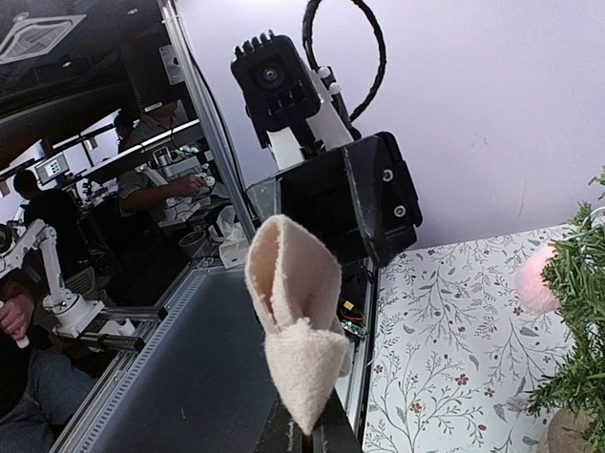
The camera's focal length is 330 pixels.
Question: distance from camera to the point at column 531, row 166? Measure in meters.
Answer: 0.594 meters.

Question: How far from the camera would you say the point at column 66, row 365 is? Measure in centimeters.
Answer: I'd say 69.2 centimeters.

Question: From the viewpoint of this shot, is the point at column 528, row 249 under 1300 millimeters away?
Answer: yes

